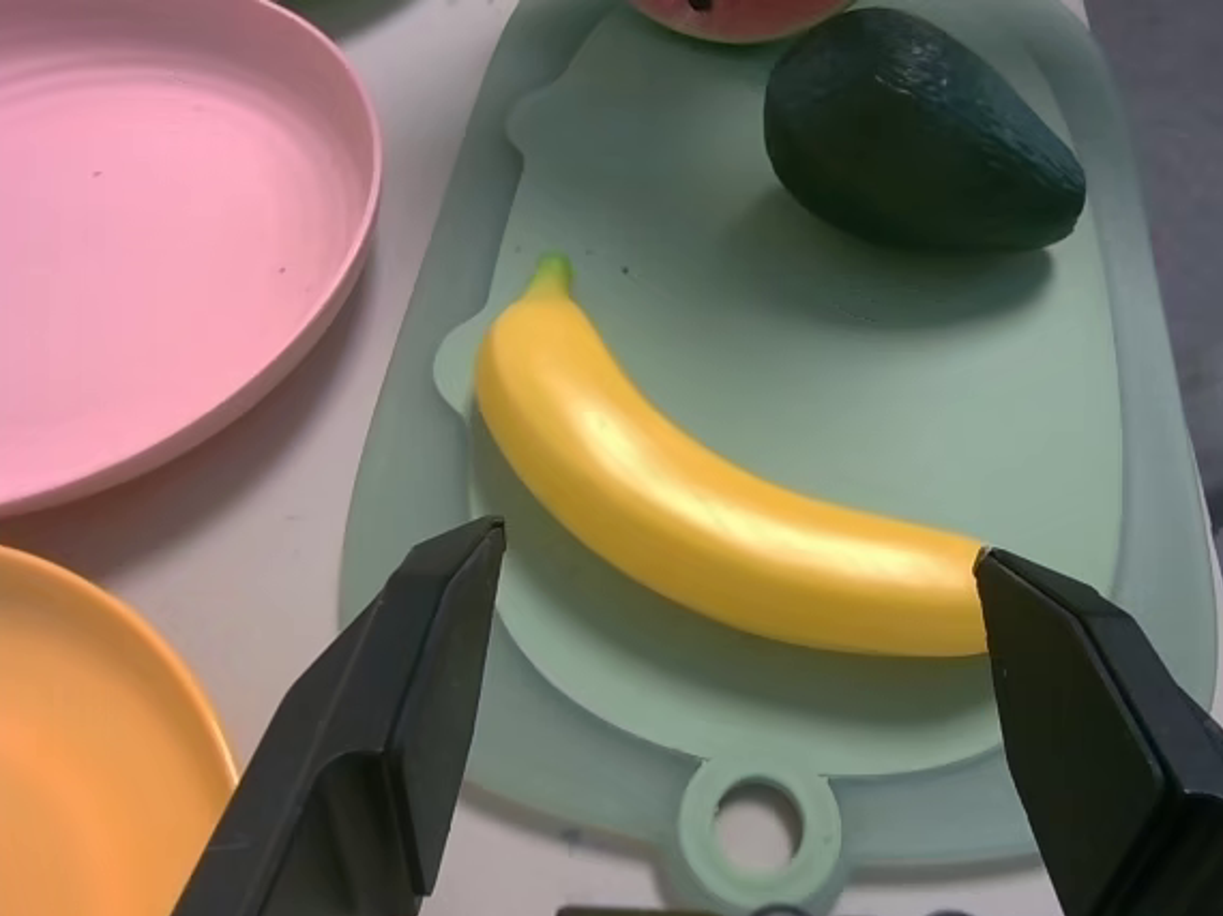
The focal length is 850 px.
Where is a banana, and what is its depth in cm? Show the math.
Location: (788, 567)
Edges: (484, 339), (942, 655)
Size in the image = sqrt((942 - 484)^2 + (655 - 339)^2) = 556 px
Actual size ≈ 13.1 cm
Distance from the camera = focal length * actual size / size in the image = 850 * 13.1 / 556 = 20.0 cm
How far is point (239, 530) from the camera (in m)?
0.22
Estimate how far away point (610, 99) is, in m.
0.29
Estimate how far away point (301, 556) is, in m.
0.21
